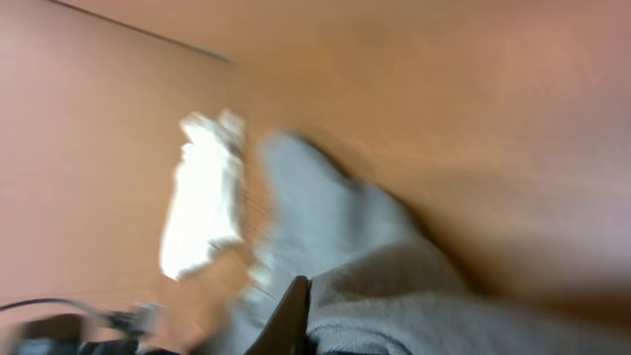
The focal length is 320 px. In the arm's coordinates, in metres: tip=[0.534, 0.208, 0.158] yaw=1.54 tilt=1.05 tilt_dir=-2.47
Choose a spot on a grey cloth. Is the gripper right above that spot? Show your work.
Grey cloth: at (331, 217)
Spot straight below the gripper: (515, 284)
Offset right in the picture ≈ -0.163 m
Offset up in the picture ≈ 0.063 m
Picture right, in the arm's axes = (cos(yaw), sin(yaw)) = (cos(1.54), sin(1.54)) = (0.031, 1.000)
Picture up, in the arm's axes = (-sin(yaw), cos(yaw)) = (-1.000, 0.031)
Move = offset right × picture right + offset up × picture up = -0.163 × (0.031, 1.000) + 0.063 × (-1.000, 0.031) = (-0.068, -0.161) m
Target = tip + move = (0.534, 0.208) + (-0.068, -0.161) = (0.466, 0.047) m
Length of the move = √((-0.068)² + (-0.161)²) = 0.175 m
Lined up (within 0.02 m)? 0.175 ≥ 0.02, so no
